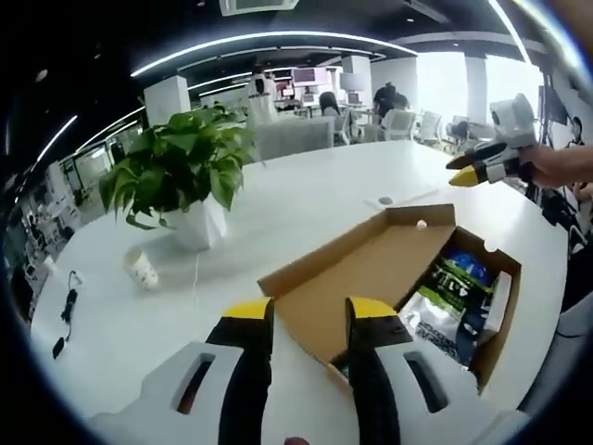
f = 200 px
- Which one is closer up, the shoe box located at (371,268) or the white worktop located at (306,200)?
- The shoe box.
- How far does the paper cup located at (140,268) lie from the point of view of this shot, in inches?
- 11.0 inches.
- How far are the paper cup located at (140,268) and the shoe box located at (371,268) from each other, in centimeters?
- 42.7 centimeters.
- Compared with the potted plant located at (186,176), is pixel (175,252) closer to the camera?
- No.
